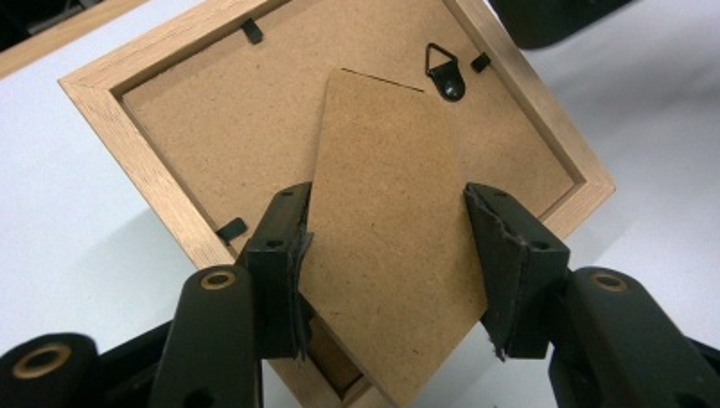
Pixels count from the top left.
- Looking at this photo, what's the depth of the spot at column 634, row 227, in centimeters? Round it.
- 15 cm
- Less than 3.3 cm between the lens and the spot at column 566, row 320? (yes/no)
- no
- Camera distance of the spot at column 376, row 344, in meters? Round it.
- 0.07 m
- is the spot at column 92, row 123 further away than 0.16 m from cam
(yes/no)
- no
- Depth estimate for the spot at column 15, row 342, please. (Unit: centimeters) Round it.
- 16 cm
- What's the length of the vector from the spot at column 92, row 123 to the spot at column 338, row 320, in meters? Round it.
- 0.08 m
